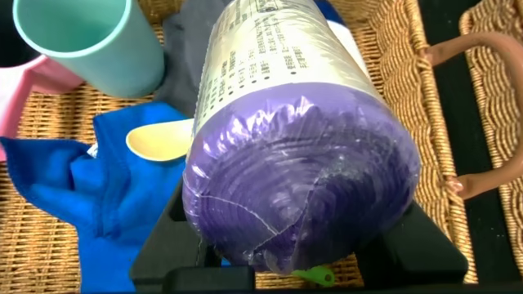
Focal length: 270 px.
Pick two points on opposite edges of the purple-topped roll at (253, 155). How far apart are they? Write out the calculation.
True span ≈ 5.8 cm
Endpoints: (184, 206), (364, 75)
Span in the image = √((364 - 184)² + (206 - 75)²) = 223 px
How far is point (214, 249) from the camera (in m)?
0.075
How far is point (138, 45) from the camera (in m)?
0.191
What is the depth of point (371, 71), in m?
0.255
